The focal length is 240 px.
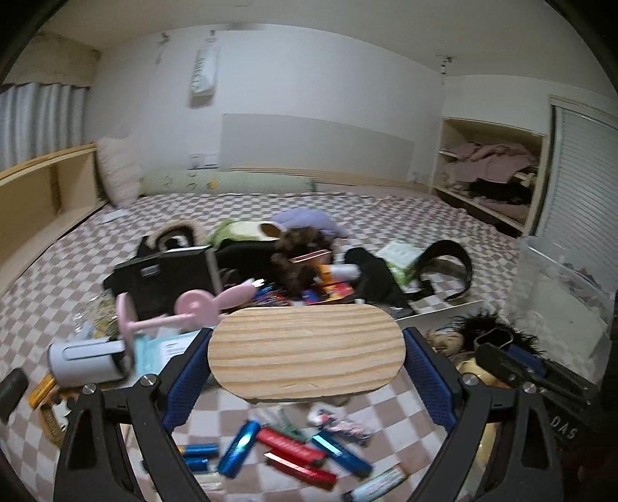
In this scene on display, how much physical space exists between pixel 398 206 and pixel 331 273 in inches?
33.20

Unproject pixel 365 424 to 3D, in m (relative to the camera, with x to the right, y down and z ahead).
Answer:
(0.073, 0.197, 0.240)

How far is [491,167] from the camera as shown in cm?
94.1

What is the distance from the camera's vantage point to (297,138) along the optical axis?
1131mm

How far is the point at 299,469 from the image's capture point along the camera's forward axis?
17.9 centimetres

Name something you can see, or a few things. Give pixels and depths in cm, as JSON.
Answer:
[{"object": "black box", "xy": [169, 278], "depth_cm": 35.5}, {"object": "oval wooden board", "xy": [304, 350], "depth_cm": 9.5}, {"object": "pink fan", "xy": [192, 305], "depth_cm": 32.8}]

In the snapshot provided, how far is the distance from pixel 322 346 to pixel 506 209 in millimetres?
1475

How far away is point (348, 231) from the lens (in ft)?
2.57

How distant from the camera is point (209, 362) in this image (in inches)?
3.53

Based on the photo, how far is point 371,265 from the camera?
0.51m

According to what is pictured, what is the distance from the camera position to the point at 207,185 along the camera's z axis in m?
1.02

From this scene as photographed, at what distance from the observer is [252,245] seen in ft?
1.40

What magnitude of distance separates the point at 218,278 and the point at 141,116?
1159mm

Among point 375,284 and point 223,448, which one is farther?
point 375,284

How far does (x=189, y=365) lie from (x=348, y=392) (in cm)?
6.6

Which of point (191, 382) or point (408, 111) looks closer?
point (191, 382)

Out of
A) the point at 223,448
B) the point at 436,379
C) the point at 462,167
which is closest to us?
the point at 436,379

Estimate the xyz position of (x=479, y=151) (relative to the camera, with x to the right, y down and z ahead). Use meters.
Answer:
(1.025, -0.676, 1.009)
